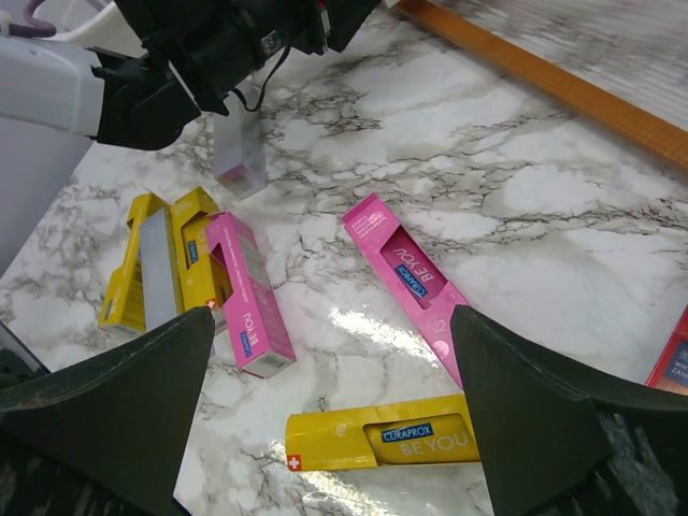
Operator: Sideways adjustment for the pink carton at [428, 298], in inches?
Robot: right 2.4
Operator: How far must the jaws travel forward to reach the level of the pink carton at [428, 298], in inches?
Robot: 3.2
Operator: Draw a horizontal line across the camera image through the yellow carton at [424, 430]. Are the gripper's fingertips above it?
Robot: yes
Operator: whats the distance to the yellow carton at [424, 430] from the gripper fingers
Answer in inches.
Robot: 5.5
